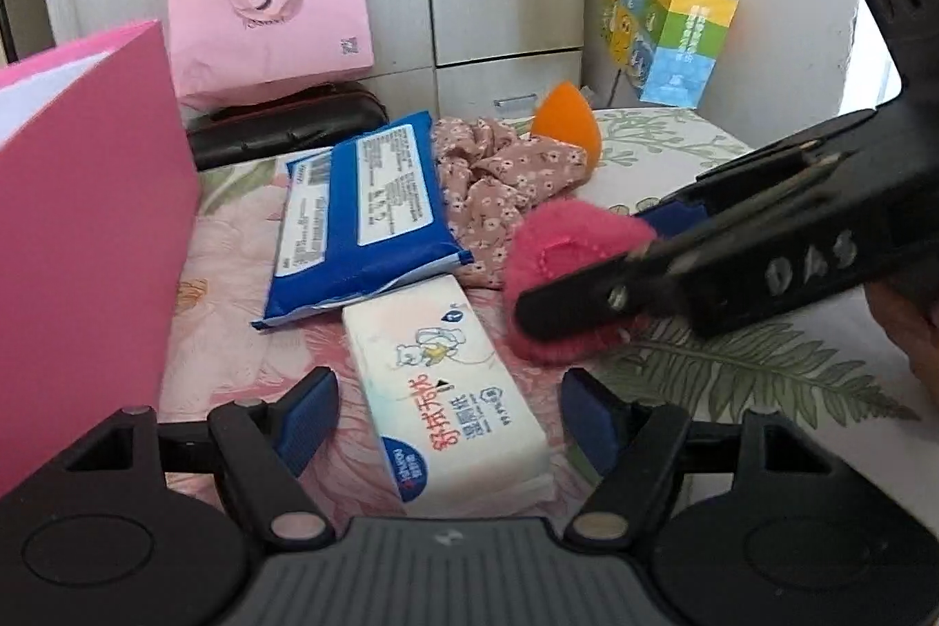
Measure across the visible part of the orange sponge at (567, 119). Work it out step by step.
Actual size ≈ 3.7 cm
Edges: (543, 102), (601, 142)
Size in pixels = √((601 - 543)² + (142 - 102)²) = 70 px
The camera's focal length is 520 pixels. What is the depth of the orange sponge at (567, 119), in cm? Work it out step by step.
Distance from the camera = focal length · actual size / size in pixels = 520 · 3.7 / 70 = 27.5 cm
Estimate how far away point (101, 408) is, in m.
0.119
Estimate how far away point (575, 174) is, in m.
0.243
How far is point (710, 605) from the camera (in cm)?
4.2
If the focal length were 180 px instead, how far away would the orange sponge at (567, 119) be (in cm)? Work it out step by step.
Distance from the camera = focal length · actual size / size in pixels = 180 · 3.7 / 70 = 9.5 cm
